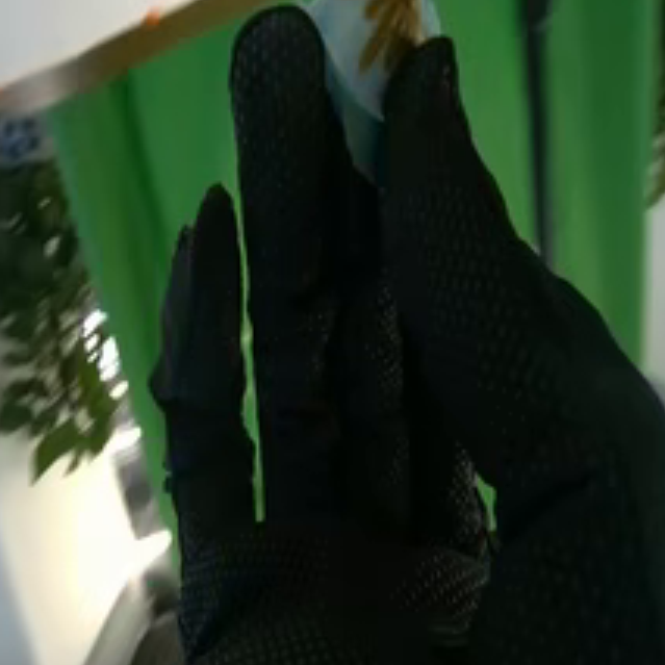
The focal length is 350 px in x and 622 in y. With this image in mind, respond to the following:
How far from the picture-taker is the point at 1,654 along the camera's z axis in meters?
2.375

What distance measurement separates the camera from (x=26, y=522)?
247.3cm

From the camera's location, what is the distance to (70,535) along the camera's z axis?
9.173ft

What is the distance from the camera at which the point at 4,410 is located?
238.5 centimetres

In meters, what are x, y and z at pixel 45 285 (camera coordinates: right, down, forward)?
(-2.098, -0.192, 2.539)

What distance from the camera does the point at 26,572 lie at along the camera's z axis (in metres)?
2.445

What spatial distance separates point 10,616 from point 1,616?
0.049 m

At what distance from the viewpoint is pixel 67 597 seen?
2.726m

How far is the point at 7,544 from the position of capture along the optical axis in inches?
92.33

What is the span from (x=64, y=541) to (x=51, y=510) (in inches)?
7.20

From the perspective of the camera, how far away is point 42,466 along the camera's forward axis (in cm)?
260.1

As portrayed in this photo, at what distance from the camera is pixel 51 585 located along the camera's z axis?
8.586ft

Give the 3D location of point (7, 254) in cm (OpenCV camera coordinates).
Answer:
(-222.5, -30.0, 238.4)

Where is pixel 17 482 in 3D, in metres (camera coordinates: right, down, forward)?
(-2.211, 0.592, 2.436)
